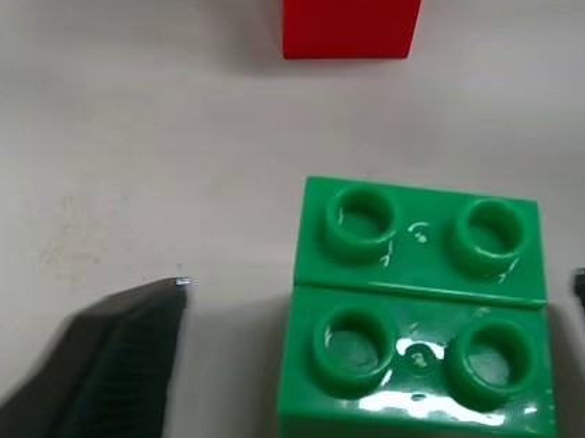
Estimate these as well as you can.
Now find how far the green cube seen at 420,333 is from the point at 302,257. 2.0 centimeters.
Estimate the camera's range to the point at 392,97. 13.3 centimeters.
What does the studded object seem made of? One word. Plastic
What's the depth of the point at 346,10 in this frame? 12.5 centimeters.
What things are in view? Green studded bricks, red block, dark gripper fingers, pale surface
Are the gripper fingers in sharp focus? No, they're blurry
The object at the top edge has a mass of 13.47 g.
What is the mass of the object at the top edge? 13.47 g
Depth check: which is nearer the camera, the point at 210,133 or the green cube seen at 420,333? The green cube seen at 420,333.
